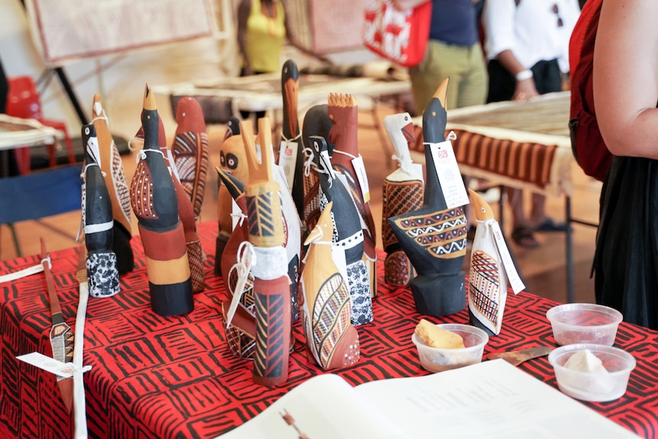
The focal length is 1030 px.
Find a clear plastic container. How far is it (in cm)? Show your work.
Location: (593, 379)
Opposite edges: (553, 369), (630, 375)
Size in the image = √((630 - 553)² + (375 - 369)²) = 77 px
Real size ≈ 9.7 cm
Distance from the camera = focal length × real size / size in the image = 1030 × 9.7 / 77 = 129.8 cm
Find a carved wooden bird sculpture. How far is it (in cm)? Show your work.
Location: (267, 261)
Opposite edges: (258, 121), (274, 385)
Size in the image = √((274 - 258)² + (385 - 121)²) = 264 px
Real size ≈ 33.9 cm
Distance from the camera = focal length × real size / size in the image = 1030 × 33.9 / 264 = 132.3 cm
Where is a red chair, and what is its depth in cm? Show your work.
Location: (32, 110)
Opposite edges: (15, 77), (53, 166)
Size in the image = √((53 - 15)² + (166 - 77)²) = 97 px
Real size ≈ 39.6 cm
Distance from the camera = focal length × real size / size in the image = 1030 × 39.6 / 97 = 420.5 cm
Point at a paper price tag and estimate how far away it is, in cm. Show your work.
Location: (449, 174)
Opposite edges: (439, 143), (459, 205)
Size in the image = √((459 - 439)² + (205 - 143)²) = 65 px
Real size ≈ 9.7 cm
Distance from the camera = focal length × real size / size in the image = 1030 × 9.7 / 65 = 153.7 cm
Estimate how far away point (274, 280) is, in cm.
132.3
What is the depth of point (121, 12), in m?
5.192
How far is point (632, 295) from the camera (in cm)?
168.4
